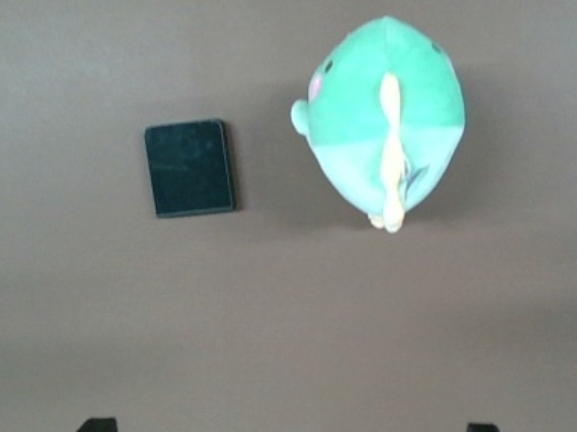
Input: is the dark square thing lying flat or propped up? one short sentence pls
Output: It's lying flat on the surface.
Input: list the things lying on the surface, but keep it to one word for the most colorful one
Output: Plushie
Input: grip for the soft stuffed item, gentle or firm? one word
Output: Gentle
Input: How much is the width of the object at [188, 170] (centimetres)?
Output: 7.8 cm.
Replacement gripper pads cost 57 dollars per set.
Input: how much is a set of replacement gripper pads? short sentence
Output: A set of replacement gripper pads costs 57 dollars.
